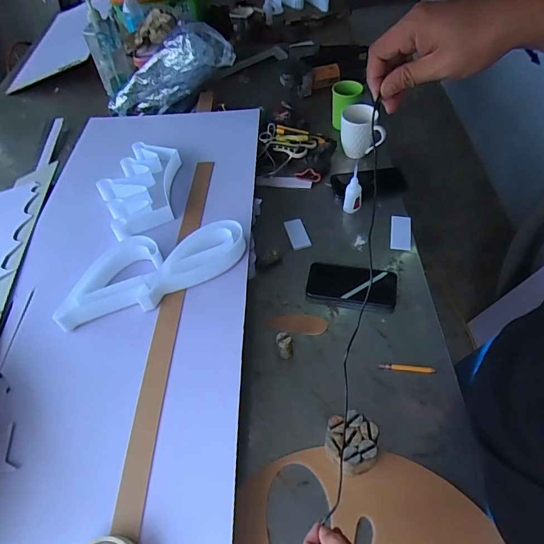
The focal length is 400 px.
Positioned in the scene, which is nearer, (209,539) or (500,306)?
(209,539)

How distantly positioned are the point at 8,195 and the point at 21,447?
0.599 metres

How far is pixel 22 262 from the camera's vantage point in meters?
0.808

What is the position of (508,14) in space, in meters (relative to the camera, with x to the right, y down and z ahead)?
(0.202, -0.220, 0.345)

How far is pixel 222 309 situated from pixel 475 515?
1.538 feet

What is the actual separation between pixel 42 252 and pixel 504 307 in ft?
4.422

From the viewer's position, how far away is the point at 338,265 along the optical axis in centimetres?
78.9

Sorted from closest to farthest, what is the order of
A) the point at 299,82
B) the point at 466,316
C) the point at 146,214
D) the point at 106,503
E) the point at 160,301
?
1. the point at 106,503
2. the point at 160,301
3. the point at 146,214
4. the point at 299,82
5. the point at 466,316

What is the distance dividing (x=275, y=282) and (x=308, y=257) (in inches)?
3.30

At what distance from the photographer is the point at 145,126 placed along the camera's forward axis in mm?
1014

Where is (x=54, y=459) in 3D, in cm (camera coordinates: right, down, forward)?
(-32.0, 27.6, 59.5)

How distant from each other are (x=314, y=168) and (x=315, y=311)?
0.375 meters

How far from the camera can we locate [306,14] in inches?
56.74

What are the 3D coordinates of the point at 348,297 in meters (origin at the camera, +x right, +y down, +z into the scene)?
(0.141, 0.047, 0.749)

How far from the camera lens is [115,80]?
1183 millimetres

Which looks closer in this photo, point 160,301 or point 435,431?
point 435,431

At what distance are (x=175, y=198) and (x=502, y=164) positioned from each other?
1532mm

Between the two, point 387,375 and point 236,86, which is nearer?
point 387,375

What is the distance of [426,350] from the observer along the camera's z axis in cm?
66.8

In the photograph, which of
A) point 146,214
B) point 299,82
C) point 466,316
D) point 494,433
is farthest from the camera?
point 466,316

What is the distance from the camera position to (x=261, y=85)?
113.4cm

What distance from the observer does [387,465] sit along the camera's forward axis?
56.1 centimetres

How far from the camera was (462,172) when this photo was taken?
1.866m
